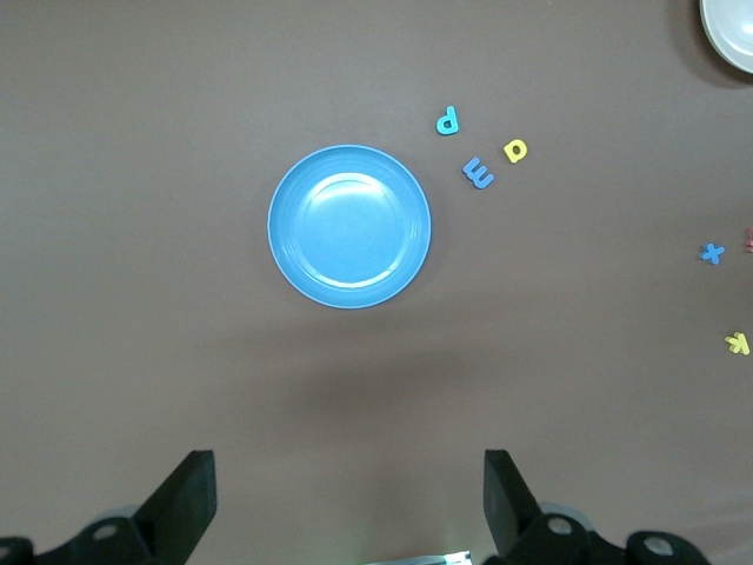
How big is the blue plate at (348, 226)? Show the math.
Real size ≈ 19.8 cm
Edges: (349, 145), (349, 307)
Size in pixels = 307 − 145 = 162 px
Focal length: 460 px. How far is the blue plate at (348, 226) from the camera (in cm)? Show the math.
Depth = focal length × real size / size in pixels = 460 × 19.8 / 162 = 56.2 cm
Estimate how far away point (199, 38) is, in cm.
53.3
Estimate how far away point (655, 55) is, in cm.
55.6
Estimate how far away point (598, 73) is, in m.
0.557
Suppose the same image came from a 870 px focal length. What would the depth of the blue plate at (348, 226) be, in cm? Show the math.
Depth = focal length × real size / size in pixels = 870 × 19.8 / 162 = 106.3 cm
